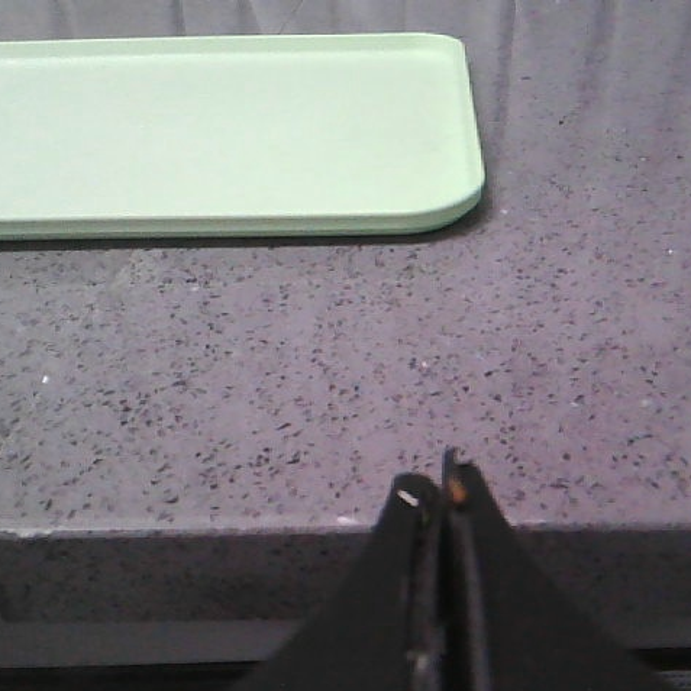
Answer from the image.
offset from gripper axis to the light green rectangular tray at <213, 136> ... 11.2cm to the left and 3.6cm up
